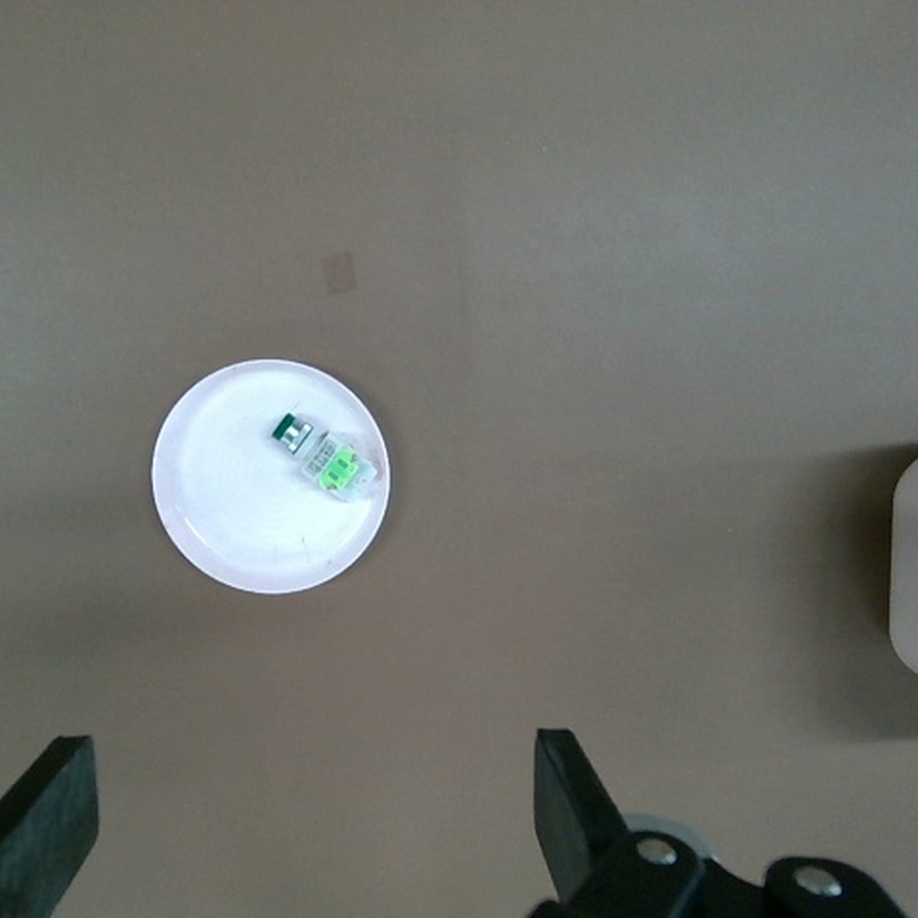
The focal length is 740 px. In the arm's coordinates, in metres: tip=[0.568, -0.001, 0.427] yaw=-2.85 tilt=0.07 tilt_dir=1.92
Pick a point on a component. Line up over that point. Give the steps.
Component: at (324, 458)
Spot straight below the gripper: (352, 466)
Error right in the picture ~ -0.021 m
Error up in the picture ~ 0.007 m
Picture right, in the arm's axes = (cos(yaw), sin(yaw)) = (cos(-2.85), sin(-2.85)) = (-0.958, -0.287)
Picture up, in the arm's axes = (-sin(yaw), cos(yaw)) = (0.287, -0.958)
Move = error right * picture right + error up * picture up = -0.021 * (-0.958, -0.287) + 0.007 * (0.287, -0.958) = (0.022, -0.001) m
Target = tip + move = (0.568, -0.001) + (0.022, -0.001) = (0.590, -0.002) m
Length of the move = sqrt(0.022**2 + (-0.001)**2) = 0.022 m
Lined up to begin with (within 0.02 m)? 0.022 >= 0.02, so no
